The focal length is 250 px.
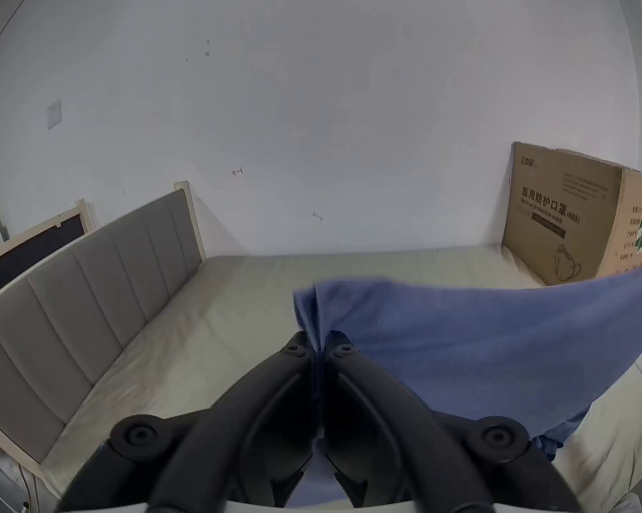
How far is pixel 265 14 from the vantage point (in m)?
0.680

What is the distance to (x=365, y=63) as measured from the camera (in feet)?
2.532

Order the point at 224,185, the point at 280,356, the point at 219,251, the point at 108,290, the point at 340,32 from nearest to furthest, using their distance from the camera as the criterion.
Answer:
the point at 280,356 < the point at 108,290 < the point at 340,32 < the point at 224,185 < the point at 219,251

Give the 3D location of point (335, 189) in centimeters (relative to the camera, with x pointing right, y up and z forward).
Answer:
(5.9, 27.8, 102.2)

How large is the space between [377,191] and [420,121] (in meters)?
0.346

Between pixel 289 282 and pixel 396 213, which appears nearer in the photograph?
pixel 289 282

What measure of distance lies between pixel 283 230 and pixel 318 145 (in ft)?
1.313

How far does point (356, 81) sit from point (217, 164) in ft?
2.229

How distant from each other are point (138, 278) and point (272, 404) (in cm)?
88.1

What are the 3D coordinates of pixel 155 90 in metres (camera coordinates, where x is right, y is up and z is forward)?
(-0.777, 0.742, 0.832)

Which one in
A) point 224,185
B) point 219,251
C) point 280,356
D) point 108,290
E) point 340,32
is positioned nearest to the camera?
point 280,356

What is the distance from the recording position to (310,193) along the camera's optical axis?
1.038 m

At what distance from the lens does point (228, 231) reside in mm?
1141

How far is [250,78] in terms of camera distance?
32.29 inches

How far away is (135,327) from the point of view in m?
0.678

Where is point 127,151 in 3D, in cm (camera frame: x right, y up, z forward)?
(-99.5, 50.3, 97.2)

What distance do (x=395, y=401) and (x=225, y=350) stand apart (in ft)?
2.230

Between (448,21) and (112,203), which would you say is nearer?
(448,21)

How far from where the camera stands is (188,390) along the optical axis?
51.6cm

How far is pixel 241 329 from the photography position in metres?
0.723

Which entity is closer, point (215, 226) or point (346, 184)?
point (346, 184)

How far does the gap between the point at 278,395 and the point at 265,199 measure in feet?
3.469

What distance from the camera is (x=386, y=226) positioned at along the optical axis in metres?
1.082
